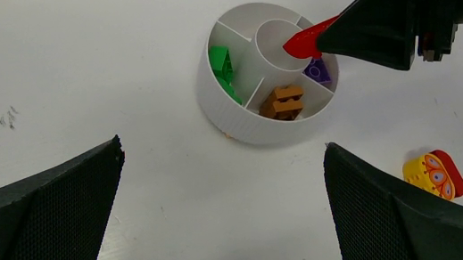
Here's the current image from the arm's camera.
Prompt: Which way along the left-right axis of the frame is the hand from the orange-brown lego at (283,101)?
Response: Left.

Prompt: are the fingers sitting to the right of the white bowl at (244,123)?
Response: No.

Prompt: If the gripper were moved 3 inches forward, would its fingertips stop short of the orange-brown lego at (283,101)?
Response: Yes.

